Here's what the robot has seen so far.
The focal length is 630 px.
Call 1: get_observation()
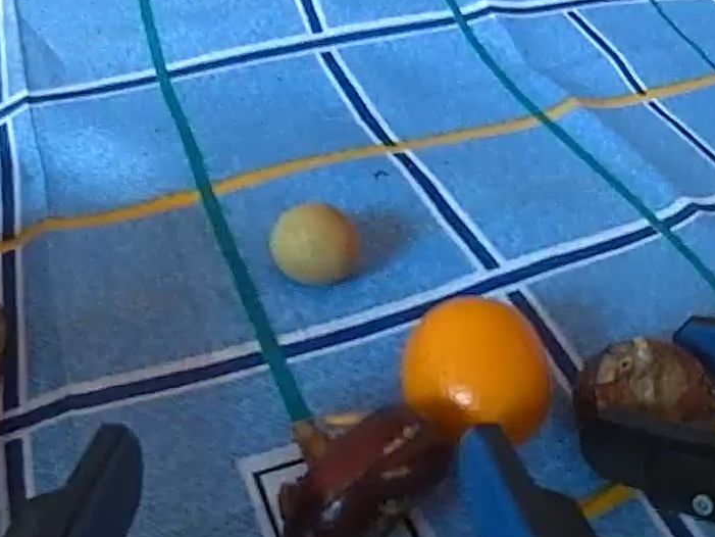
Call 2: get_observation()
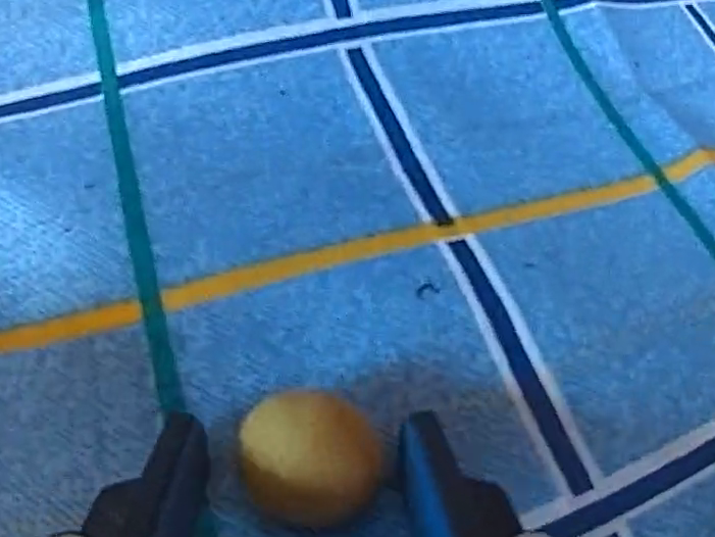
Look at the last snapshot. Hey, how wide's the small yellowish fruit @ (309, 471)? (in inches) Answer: 1.1
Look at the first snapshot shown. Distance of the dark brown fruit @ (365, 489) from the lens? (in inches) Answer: 4.5
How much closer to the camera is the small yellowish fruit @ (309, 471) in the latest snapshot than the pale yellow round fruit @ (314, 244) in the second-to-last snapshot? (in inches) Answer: 3.2
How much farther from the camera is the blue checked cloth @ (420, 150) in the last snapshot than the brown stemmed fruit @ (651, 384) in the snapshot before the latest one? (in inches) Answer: 1.6
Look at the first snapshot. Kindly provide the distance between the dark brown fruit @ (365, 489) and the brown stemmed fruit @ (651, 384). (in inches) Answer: 3.0
